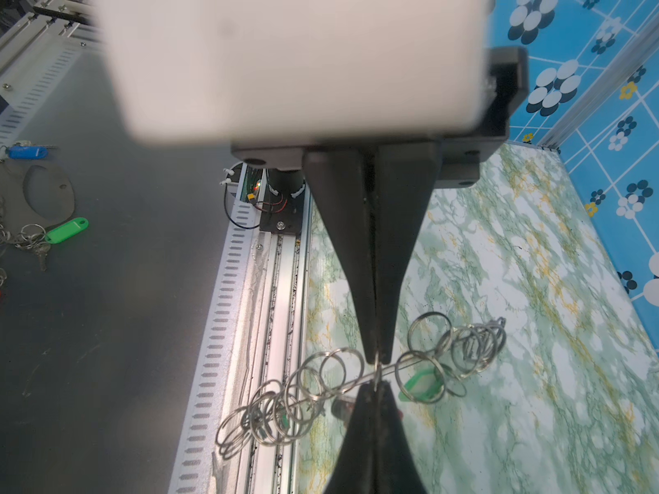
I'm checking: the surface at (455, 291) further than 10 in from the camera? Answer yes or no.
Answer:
Yes
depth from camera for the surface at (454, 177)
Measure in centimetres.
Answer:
12.8 cm or so.
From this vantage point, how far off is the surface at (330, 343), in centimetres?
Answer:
The surface at (330, 343) sits about 42.6 cm away.
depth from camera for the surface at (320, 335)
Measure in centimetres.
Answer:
Estimated at 43.1 cm.
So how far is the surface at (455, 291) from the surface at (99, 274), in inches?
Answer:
About 21.7 in apart.
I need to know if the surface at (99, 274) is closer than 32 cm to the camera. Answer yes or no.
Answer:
No
